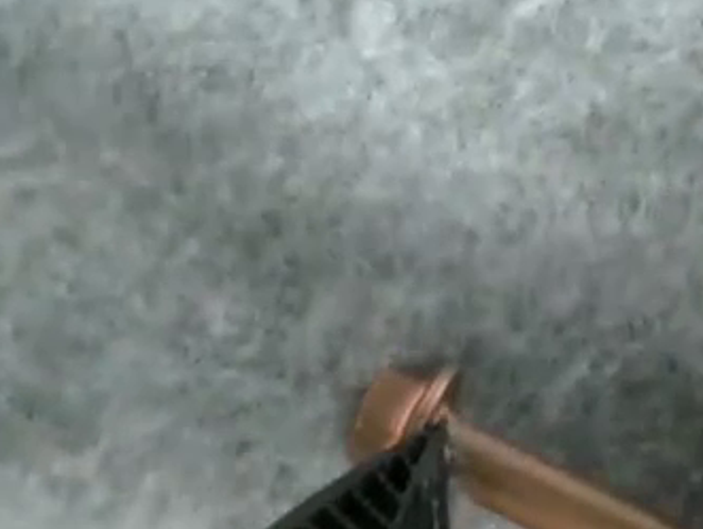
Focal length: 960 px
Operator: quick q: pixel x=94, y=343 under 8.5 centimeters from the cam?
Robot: no
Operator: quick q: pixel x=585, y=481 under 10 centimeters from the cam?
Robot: no
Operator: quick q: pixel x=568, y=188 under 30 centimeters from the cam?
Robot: yes
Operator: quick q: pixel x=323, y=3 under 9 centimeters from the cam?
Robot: no
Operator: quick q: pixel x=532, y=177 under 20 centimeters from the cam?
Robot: yes
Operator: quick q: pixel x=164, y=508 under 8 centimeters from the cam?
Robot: no
